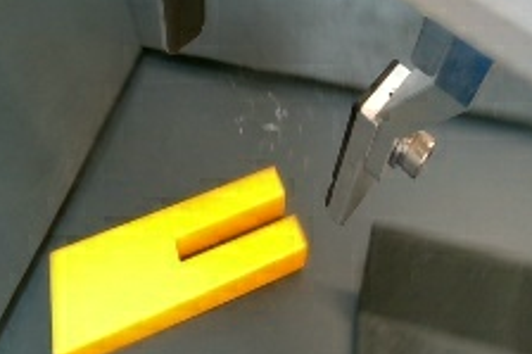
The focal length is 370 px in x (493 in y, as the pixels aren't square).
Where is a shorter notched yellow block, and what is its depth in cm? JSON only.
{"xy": [119, 286], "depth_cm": 21.7}
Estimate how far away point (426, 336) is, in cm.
21.0
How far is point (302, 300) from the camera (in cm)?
23.0
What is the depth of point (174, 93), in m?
0.324
